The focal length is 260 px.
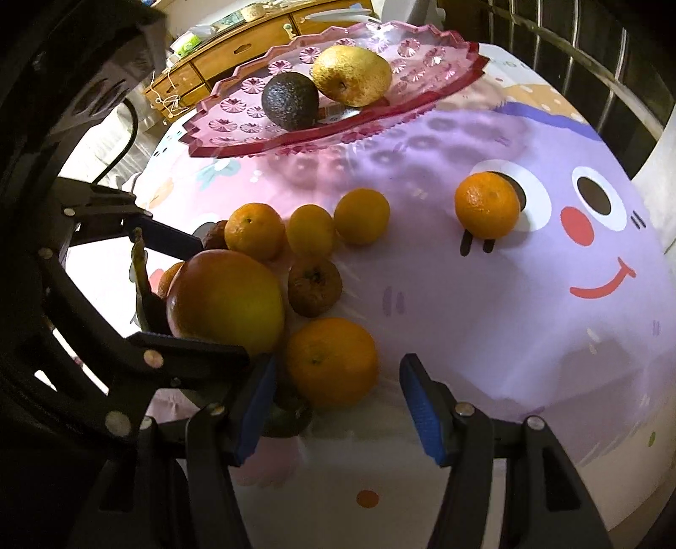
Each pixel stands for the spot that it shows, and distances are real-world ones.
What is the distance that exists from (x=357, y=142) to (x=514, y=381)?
213 millimetres

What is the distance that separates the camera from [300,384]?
0.365ft

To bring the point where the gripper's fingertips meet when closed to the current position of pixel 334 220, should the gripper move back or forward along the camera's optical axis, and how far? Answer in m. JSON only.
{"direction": "forward", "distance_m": 0.020}

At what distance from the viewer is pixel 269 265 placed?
0.573 feet

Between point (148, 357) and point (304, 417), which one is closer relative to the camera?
point (148, 357)

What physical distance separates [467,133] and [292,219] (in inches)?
6.59

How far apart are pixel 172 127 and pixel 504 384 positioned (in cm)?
64.4

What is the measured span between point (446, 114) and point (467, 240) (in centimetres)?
14.2

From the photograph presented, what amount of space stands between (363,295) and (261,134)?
188 mm

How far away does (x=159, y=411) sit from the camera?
16.4 cm

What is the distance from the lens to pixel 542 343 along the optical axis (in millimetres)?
112

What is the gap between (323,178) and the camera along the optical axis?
0.191 m

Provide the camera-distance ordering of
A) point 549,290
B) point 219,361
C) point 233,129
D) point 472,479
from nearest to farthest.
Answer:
point 472,479
point 219,361
point 549,290
point 233,129

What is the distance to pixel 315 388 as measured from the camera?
4.28 inches

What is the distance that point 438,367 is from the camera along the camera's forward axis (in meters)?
0.127

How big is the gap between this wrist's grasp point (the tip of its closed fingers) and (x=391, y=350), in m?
0.029

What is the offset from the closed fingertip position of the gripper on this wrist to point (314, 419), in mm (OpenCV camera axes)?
(-15, 37, 6)

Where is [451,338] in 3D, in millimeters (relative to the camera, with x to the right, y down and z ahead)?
(61, 26, 130)

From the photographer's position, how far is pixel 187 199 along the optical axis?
0.241 metres

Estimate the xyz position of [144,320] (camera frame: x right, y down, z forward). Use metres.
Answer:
(-0.122, 0.018, 0.128)

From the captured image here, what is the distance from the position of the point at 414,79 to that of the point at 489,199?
0.586ft

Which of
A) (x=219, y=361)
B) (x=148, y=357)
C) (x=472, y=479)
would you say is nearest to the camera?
(x=472, y=479)

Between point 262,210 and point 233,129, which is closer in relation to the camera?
point 262,210

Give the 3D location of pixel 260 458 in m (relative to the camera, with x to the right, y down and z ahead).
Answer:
(-0.050, 0.106, 0.134)

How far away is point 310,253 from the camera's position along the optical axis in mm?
148

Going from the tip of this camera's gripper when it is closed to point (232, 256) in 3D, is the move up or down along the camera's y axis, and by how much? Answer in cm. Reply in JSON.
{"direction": "up", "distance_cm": 5.5}

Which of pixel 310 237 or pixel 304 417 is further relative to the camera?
pixel 310 237
